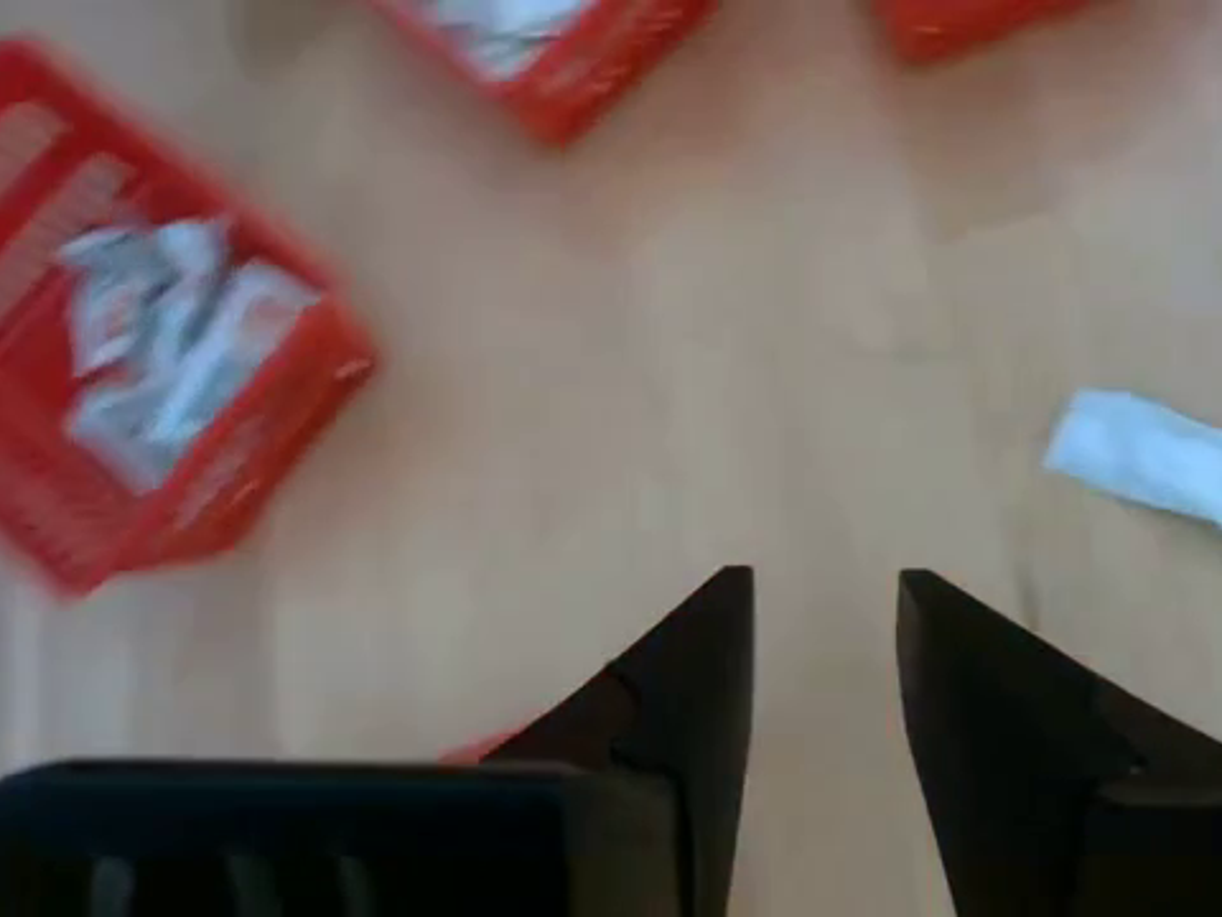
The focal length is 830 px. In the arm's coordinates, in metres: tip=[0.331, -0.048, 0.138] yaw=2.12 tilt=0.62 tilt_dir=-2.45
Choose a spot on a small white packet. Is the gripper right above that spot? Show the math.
Small white packet: at (1139, 449)
Going straight down, the gripper lands at: (811, 655)
Gap right in the picture ≈ 0.106 m
Gap up in the picture ≈ 0.063 m
Picture right, in the arm's axes = (cos(yaw), sin(yaw)) = (cos(2.12), sin(2.12)) = (-0.522, 0.853)
Picture up, in the arm's axes = (-sin(yaw), cos(yaw)) = (-0.853, -0.522)
Move = gap right × picture right + gap up × picture up = 0.106 × (-0.522, 0.853) + 0.063 × (-0.853, -0.522) = (-0.109, 0.058) m
Goal = tip + move = (0.331, -0.048) + (-0.109, 0.058) = (0.222, 0.010) m
Distance to move = √((-0.109)² + 0.058²) = 0.123 m
Lined up (within 0.02 m)? 0.123 ≥ 0.02, so no
